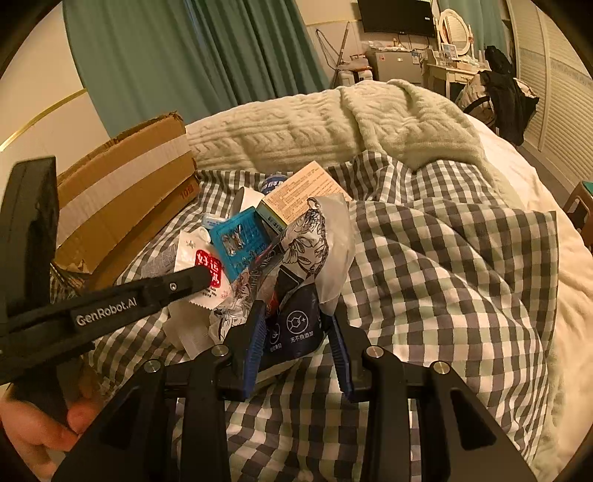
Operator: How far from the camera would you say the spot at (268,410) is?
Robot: Around 12.8 cm
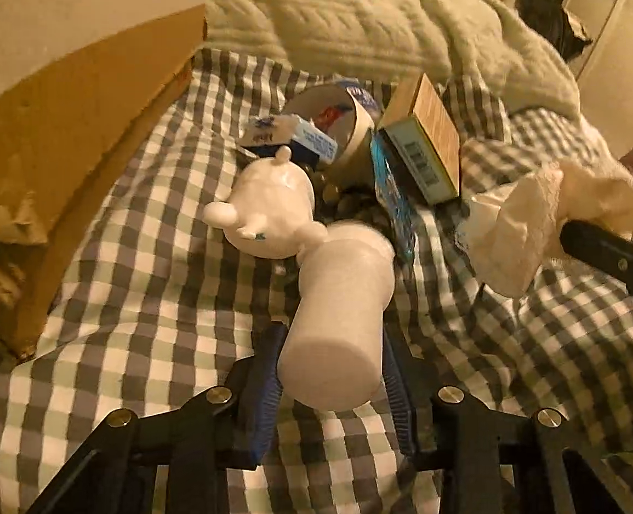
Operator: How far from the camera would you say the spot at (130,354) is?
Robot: Around 11.8 cm
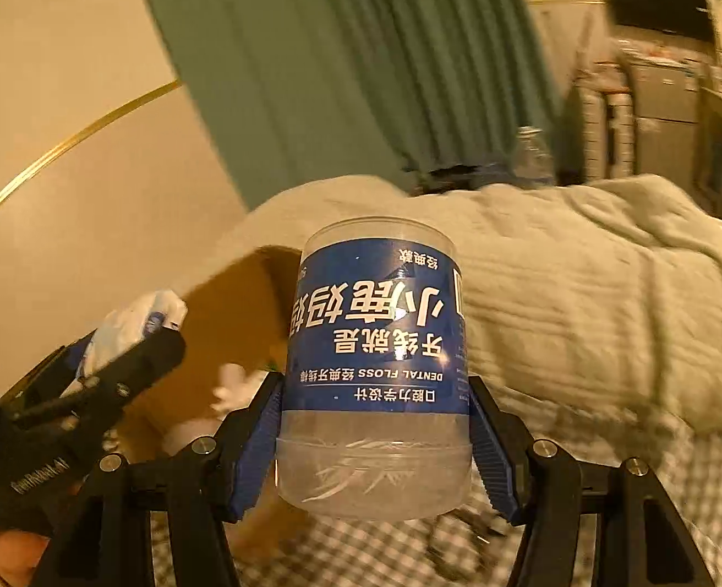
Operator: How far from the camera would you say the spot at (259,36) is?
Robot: Around 98.7 cm
